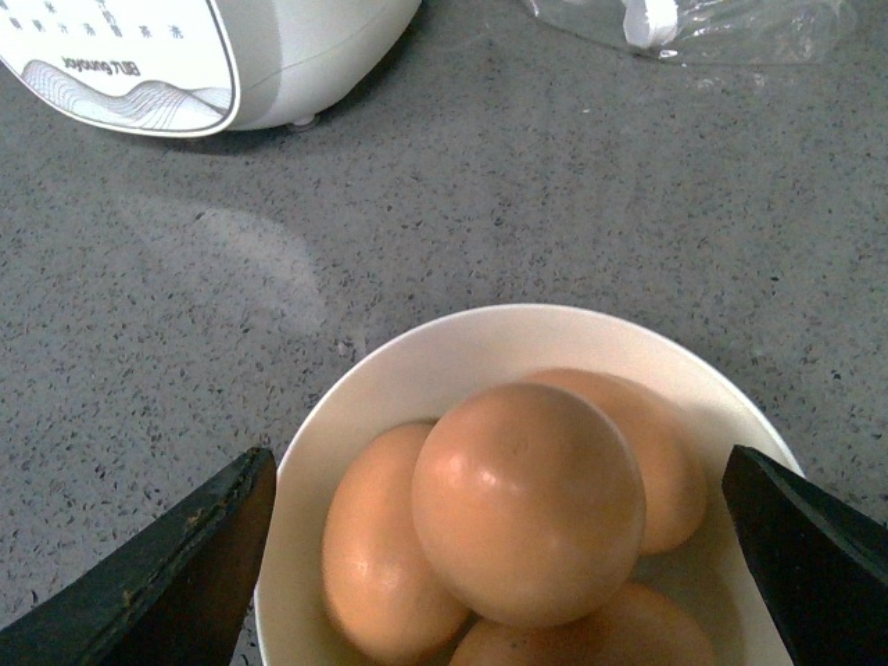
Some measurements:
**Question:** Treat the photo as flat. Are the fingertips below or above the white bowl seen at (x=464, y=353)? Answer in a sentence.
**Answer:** In the photo, the fingertips are below the white bowl seen at (x=464, y=353).

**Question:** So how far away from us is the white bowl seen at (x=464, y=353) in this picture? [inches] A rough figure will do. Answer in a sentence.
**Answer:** It's 6 inches away.

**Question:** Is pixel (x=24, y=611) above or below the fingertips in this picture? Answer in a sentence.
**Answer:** Pixel (x=24, y=611) appears below the fingertips in the picture.

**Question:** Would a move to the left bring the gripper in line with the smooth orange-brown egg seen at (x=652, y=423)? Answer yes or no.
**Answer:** no

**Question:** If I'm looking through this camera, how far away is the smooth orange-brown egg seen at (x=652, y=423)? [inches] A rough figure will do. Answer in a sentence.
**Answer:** It's about 5 inches away.

